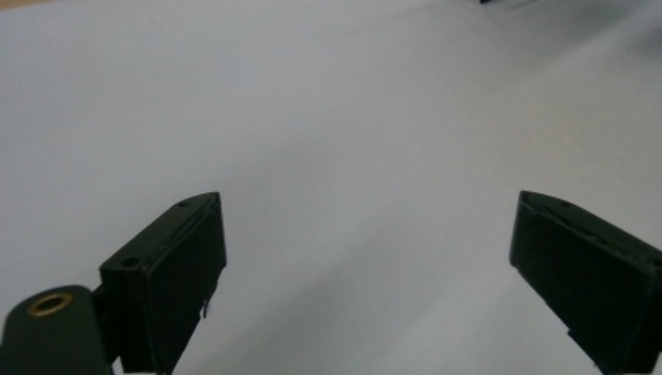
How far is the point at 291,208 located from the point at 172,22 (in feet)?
0.732

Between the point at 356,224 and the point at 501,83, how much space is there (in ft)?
0.593

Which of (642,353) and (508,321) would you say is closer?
(642,353)

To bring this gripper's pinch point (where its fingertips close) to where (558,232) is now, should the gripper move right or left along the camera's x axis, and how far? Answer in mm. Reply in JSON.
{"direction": "right", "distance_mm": 41}

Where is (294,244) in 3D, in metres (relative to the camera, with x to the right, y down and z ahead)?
(-0.019, 0.028, 0.169)

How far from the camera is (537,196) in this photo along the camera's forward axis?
0.283ft

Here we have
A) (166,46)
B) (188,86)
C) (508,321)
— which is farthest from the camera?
(166,46)

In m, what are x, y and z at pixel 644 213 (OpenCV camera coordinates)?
(0.181, 0.015, 0.195)

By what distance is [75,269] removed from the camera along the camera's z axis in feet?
0.507

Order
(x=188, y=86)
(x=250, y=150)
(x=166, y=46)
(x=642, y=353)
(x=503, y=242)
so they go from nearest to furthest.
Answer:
(x=642, y=353)
(x=503, y=242)
(x=250, y=150)
(x=188, y=86)
(x=166, y=46)

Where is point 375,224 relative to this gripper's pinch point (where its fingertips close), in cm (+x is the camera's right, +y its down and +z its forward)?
(1.4, 1.2, 6.6)

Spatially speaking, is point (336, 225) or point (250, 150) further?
point (250, 150)

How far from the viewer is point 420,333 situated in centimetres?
14.7

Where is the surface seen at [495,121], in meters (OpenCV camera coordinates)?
(0.116, -0.047, 0.237)

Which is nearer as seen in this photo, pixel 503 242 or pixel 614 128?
pixel 503 242

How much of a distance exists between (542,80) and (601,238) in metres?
0.255

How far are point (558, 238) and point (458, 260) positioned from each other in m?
0.098

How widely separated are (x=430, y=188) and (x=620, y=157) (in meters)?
0.139

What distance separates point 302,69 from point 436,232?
161mm

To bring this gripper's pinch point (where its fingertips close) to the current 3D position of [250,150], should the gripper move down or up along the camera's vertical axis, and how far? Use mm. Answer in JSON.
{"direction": "up", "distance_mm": 30}

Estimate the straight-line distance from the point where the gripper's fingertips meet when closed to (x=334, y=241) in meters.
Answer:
0.062

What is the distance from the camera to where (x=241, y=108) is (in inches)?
9.01

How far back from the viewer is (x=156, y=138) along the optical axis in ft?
0.681

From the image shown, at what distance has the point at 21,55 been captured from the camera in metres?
0.250

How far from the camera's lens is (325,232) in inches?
6.88

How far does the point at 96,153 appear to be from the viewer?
197 mm

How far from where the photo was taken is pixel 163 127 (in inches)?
8.43
